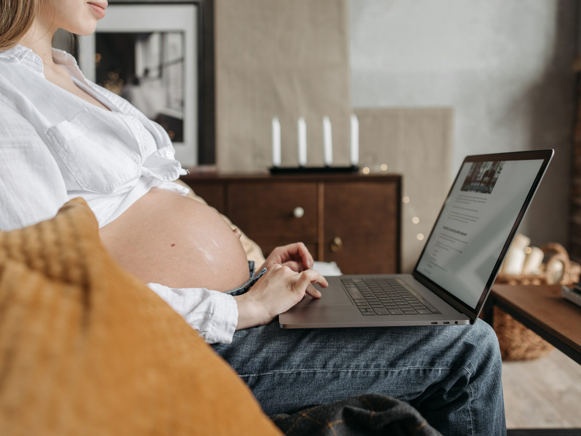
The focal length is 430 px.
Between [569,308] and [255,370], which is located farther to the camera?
[569,308]

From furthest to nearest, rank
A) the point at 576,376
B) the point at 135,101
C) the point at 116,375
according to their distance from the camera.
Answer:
1. the point at 135,101
2. the point at 576,376
3. the point at 116,375

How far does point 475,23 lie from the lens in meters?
2.33

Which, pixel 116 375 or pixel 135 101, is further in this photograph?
pixel 135 101

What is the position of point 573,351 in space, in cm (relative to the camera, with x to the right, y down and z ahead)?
(47, 22, 71)

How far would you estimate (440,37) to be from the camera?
234 centimetres

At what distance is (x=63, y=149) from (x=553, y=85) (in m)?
2.58

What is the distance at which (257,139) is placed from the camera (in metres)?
2.11

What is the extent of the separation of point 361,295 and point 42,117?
596 mm

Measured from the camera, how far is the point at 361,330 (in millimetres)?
679

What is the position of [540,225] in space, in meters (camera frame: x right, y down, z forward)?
(1.45, 0.04, 2.48)

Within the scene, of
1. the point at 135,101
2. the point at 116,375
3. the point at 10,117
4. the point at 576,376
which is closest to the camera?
the point at 116,375

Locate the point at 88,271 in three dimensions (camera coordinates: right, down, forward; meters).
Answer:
(-0.14, 0.04, 0.30)

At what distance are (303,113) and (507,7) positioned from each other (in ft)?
4.24

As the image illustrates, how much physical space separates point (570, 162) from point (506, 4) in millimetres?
953

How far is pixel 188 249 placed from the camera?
0.74 m

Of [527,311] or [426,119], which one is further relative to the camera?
[426,119]

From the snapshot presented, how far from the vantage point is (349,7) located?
7.57 feet

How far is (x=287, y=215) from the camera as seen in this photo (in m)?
1.85

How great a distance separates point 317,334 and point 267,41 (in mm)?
1740

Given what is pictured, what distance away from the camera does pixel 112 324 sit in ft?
0.92

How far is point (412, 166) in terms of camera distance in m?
2.27

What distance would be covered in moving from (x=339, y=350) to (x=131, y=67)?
1987 millimetres
